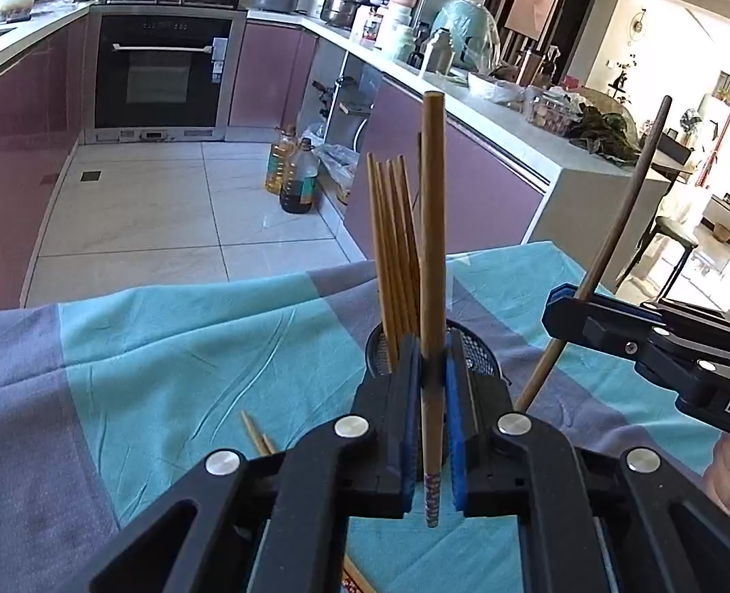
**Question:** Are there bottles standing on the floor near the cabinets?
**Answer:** Yes, there are.

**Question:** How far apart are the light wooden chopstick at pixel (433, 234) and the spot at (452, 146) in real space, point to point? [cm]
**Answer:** 98.8 centimeters

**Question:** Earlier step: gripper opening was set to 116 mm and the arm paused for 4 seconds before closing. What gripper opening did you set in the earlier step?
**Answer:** 116 mm

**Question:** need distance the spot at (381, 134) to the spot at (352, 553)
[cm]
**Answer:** 133.7 centimeters

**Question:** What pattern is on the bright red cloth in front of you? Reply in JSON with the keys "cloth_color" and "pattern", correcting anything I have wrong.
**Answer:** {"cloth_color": "not red; turquoise and greyish purple", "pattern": "broad bands of color"}

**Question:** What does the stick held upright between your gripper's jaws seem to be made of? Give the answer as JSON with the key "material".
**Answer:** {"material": "wood or bamboo"}

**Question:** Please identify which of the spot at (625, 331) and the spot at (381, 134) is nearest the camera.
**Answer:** the spot at (625, 331)

